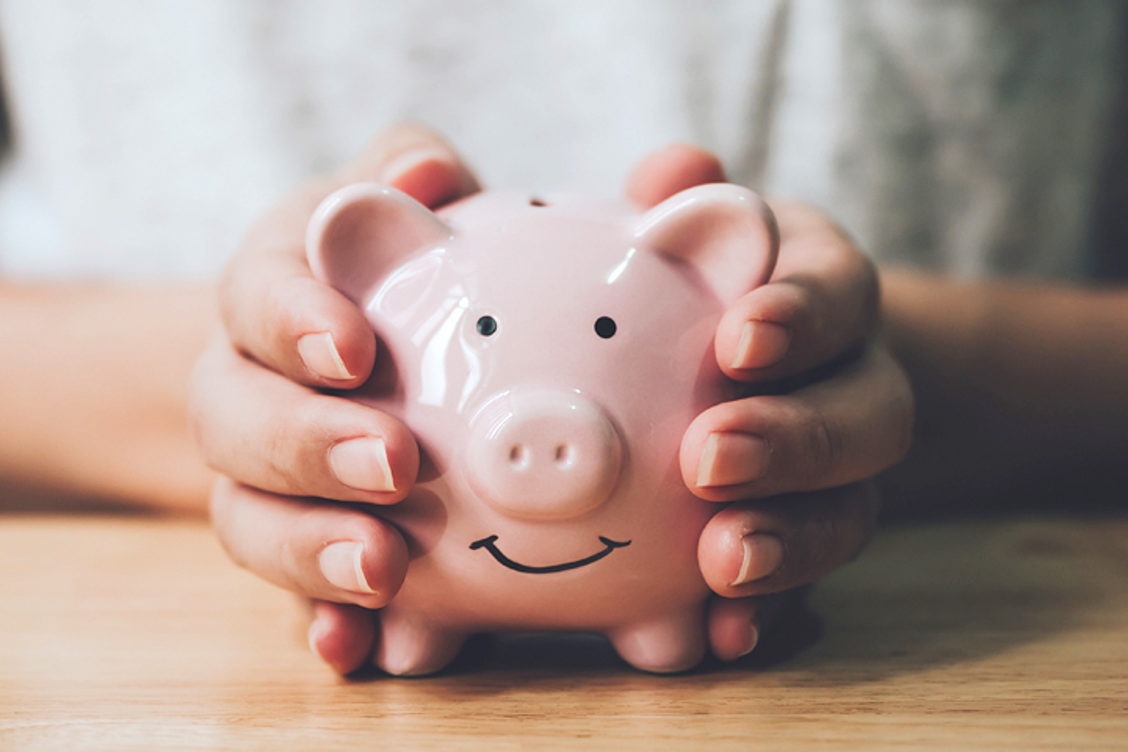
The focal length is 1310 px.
How wide must the gripper open to fit around the piggy bank @ (547,404) (cm)?
=> 7.4 cm
